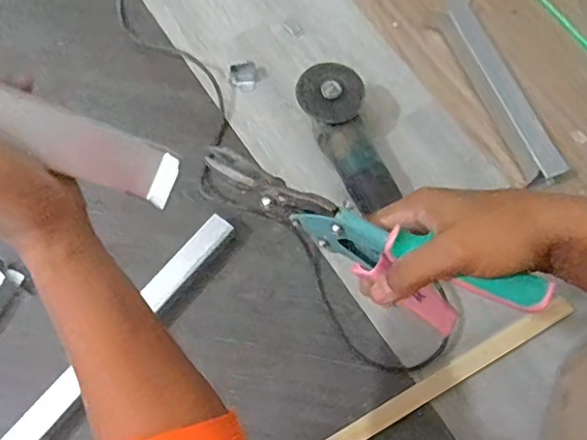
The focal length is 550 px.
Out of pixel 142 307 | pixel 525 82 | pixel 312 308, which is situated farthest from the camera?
pixel 525 82

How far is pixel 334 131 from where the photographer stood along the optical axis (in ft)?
2.654

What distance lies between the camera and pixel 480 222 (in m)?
0.341

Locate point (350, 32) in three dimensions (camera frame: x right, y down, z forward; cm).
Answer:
(9.1, -30.0, 97.0)

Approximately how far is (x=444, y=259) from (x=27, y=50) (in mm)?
828

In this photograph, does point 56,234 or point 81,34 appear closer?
point 56,234

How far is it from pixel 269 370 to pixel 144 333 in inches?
15.55

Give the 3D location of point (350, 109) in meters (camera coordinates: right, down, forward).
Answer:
(0.079, -0.151, 0.822)

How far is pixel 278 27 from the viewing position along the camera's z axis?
3.166ft

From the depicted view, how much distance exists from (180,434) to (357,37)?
2.523ft

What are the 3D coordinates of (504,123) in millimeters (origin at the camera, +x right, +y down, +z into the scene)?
(317, -140, 884)

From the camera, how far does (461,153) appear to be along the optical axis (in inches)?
34.38

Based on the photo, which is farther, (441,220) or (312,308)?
(312,308)

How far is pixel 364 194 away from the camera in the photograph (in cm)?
80.8

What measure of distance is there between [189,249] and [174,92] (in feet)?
0.972

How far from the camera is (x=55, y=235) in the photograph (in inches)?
13.40

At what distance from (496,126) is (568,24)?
24.5 cm

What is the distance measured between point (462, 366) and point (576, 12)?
0.636 m

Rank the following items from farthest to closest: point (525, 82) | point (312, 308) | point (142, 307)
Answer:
point (525, 82)
point (312, 308)
point (142, 307)

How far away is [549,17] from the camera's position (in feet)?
3.234

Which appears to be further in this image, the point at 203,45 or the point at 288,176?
the point at 203,45

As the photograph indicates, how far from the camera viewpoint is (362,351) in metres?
0.747

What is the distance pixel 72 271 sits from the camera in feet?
1.134
